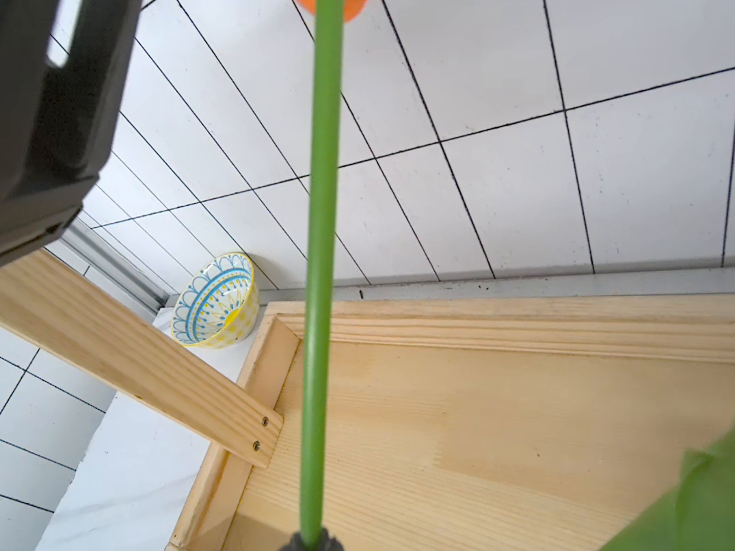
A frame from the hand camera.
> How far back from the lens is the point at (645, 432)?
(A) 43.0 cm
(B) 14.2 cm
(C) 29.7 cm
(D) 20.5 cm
(C) 29.7 cm
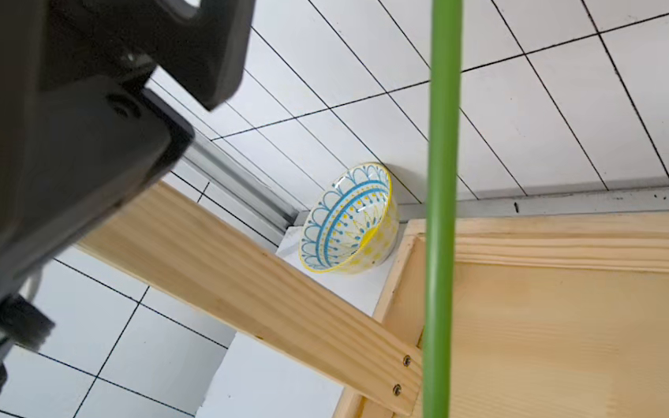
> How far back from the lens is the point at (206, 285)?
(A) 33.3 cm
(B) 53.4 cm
(A) 33.3 cm
